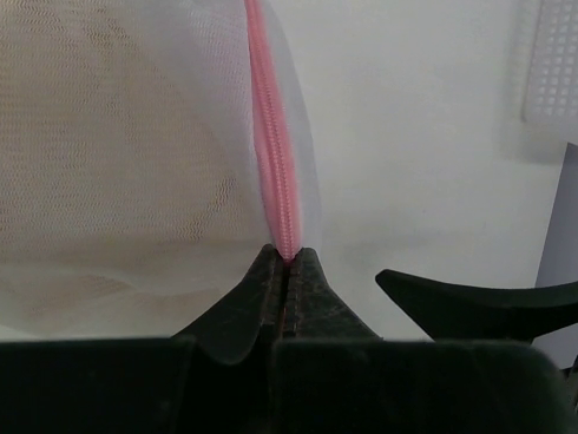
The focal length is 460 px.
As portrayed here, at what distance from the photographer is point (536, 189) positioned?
1.913 feet

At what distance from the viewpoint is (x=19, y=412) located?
0.033 m

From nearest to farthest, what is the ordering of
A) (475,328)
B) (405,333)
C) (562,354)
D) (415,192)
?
1. (475,328)
2. (415,192)
3. (405,333)
4. (562,354)

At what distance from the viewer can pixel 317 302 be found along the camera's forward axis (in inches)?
3.77

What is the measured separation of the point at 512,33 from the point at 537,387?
1.692ft

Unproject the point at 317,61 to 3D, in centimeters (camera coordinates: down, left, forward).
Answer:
(-10.5, -2.0, 30.8)

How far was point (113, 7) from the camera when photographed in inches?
8.19

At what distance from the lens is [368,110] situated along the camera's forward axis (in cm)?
35.0

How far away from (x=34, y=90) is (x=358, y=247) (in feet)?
0.844

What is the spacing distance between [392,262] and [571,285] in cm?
19.4

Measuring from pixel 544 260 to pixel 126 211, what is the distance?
26.02 inches

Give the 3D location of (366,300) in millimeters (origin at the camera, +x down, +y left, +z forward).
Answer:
(73, -68, 405)

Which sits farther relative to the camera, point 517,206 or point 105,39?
point 517,206

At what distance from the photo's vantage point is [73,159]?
215 mm

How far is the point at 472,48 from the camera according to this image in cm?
41.8

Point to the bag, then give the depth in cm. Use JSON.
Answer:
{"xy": [80, 116], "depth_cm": 21.2}

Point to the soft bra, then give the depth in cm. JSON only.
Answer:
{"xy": [39, 68], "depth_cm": 20.1}

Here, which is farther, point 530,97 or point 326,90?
point 530,97

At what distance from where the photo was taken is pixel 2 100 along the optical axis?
0.197 metres
